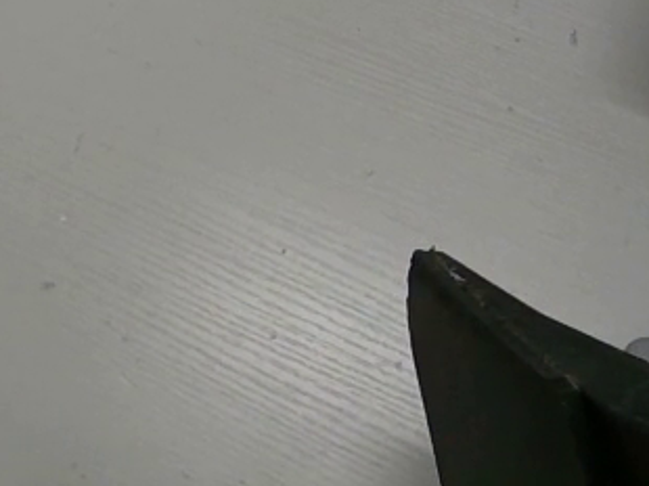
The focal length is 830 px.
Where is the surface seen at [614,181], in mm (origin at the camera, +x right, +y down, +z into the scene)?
(126, -28, 379)

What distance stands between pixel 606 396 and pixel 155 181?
28.0cm

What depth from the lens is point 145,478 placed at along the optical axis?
1.006 feet

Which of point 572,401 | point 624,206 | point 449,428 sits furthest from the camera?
point 624,206

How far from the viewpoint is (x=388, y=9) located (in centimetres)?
39.2

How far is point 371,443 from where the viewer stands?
1.065ft

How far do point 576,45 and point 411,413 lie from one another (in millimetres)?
194

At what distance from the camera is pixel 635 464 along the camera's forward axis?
2.95 inches

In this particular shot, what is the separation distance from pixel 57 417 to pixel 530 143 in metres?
0.23

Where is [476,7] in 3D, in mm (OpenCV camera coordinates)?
(72, -113, 400)

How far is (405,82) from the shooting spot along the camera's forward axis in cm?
37.9

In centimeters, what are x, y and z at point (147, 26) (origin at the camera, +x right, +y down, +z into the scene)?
(-8.2, -10.1, 36.9)

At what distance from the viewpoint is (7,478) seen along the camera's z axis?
0.30 m

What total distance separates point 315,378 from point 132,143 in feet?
0.41

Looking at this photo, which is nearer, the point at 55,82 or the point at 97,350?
the point at 97,350

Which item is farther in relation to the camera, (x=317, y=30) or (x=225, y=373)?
(x=317, y=30)

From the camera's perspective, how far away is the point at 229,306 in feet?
1.09

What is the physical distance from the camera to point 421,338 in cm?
14.4

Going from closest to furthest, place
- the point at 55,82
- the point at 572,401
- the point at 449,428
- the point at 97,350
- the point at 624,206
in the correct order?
the point at 572,401
the point at 449,428
the point at 97,350
the point at 55,82
the point at 624,206

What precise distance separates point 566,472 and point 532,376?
11 millimetres

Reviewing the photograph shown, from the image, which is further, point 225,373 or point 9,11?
point 9,11

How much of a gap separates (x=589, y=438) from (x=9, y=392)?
0.27m

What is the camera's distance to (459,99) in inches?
14.98
